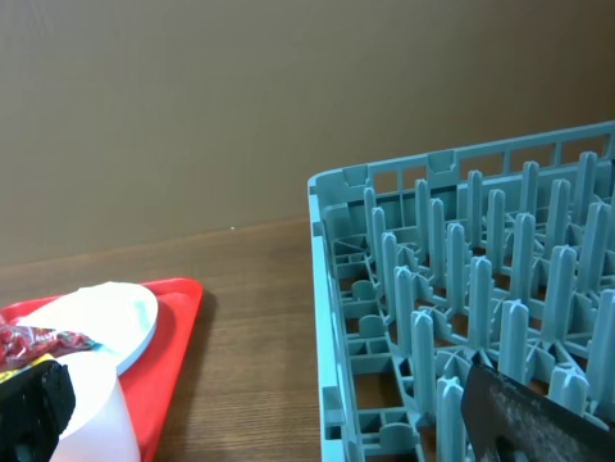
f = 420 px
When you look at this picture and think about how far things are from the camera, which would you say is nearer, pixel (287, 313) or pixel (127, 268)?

Closer: pixel (287, 313)

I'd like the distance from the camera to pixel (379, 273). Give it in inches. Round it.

It's 16 inches away.

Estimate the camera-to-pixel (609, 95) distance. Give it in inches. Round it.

About 23 inches.

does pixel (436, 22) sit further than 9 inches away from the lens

Yes

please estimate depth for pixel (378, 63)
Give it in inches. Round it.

Depth: 22 inches.

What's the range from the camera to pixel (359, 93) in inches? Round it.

The camera is 22 inches from pixel (359, 93).

